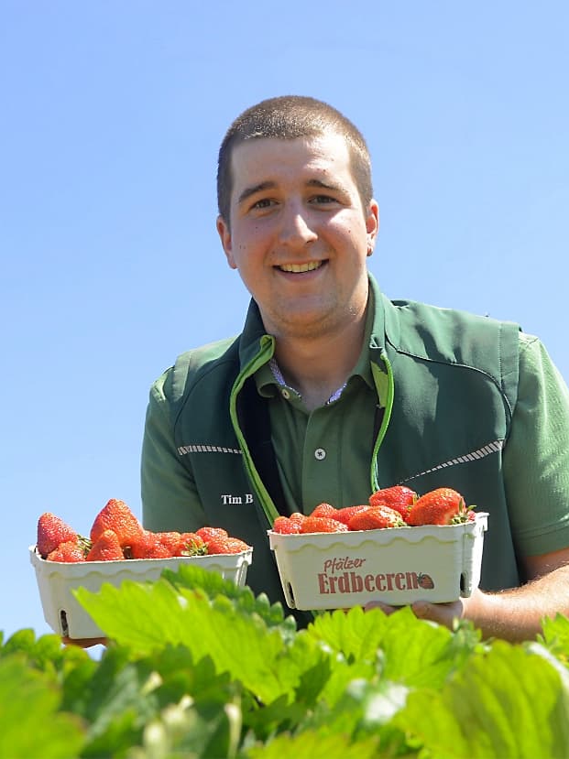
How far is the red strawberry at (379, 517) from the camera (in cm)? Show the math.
Endpoints: (346, 522), (402, 518)
True size ~ 12.0 cm
Size in pixels = sqrt((402 - 346)**2 + (522 - 518)**2) = 56 px
Focal length ~ 1070 px
Depth = focal length * true size / size in pixels = 1070 * 12.0 / 56 = 229.3 cm
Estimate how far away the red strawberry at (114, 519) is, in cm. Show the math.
Endpoints: (91, 539), (131, 510)
True size ~ 11.2 cm
Size in pixels = sqrt((131 - 91)**2 + (539 - 510)**2) = 49 px
Depth = focal length * true size / size in pixels = 1070 * 11.2 / 49 = 244.6 cm
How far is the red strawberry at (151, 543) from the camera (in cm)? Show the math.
Endpoints: (130, 551), (172, 550)
True size ~ 9.2 cm
Size in pixels = sqrt((172 - 130)**2 + (551 - 550)**2) = 42 px
Depth = focal length * true size / size in pixels = 1070 * 9.2 / 42 = 234.4 cm
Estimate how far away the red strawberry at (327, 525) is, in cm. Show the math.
Endpoints: (301, 525), (347, 525)
True size ~ 10.0 cm
Size in pixels = 347 - 301 = 46 px
Depth = focal length * true size / size in pixels = 1070 * 10.0 / 46 = 232.6 cm
